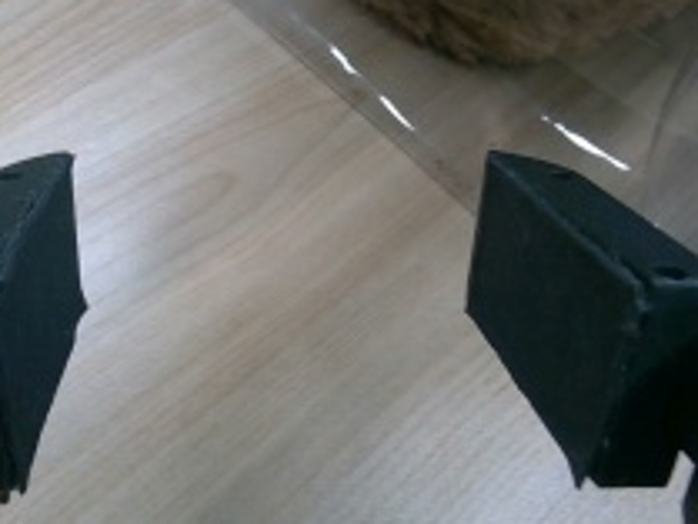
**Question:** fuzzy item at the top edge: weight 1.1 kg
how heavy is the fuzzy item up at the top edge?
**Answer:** it weighs 1.1 kg.

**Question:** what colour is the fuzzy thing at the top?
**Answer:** brown

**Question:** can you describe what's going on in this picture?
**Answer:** two dark gripper fingers are held open over a pale wood-grain surface, with nothing between them but the bare surface. at the top right there's some clear, shiny plastic-looking material, with part of something brown and fuzzy at the top edge.

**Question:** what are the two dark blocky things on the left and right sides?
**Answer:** they're the fingers of the gripper.

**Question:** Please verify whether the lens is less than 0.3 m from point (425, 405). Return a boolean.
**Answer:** True

